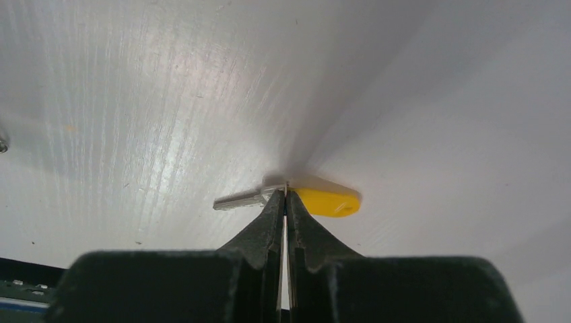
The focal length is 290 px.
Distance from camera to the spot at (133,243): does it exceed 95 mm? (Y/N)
Y

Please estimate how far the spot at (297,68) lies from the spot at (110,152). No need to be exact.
10 cm

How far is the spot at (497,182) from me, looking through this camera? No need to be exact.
16 cm

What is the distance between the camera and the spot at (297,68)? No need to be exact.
11 cm

